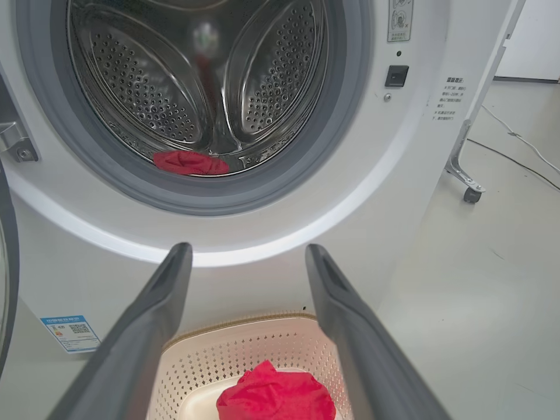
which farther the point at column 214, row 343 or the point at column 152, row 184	point at column 214, row 343
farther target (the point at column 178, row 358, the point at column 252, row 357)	point at column 252, row 357
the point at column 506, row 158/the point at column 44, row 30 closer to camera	point at column 44, row 30
